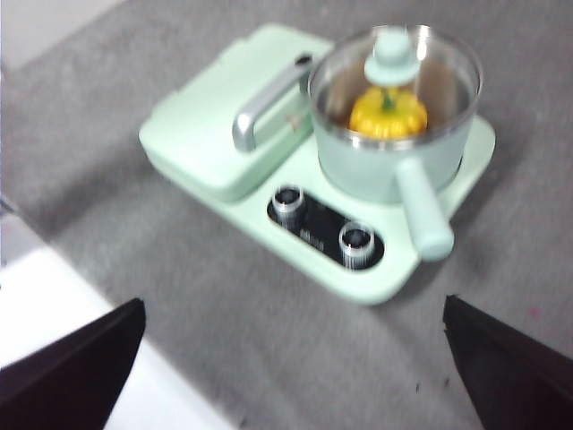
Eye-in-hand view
**Question:** For the fingers to point straight at the curved silver handle @ (299,71), how much horizontal and vertical travel is needed?
**Answer:** right: 0.6 centimeters / up: 5.8 centimeters

**Question:** How much lateral travel brings the tool tip in line with the lid @ (356,57)?
**Answer:** right: 6.5 centimeters

**Question:** How far do you have to raise or lower the gripper, in its own frame, to point straight at the lid @ (356,57)?
**Answer:** up: 7.1 centimeters

**Question:** In gripper-forward terms, how far away is the lid @ (356,57) from the tips?
**Answer:** roughly 34.3 centimeters

**Question:** Along the direction of approach, how far does the curved silver handle @ (299,71) lie ahead of the tips?
**Answer:** roughly 36.5 centimeters

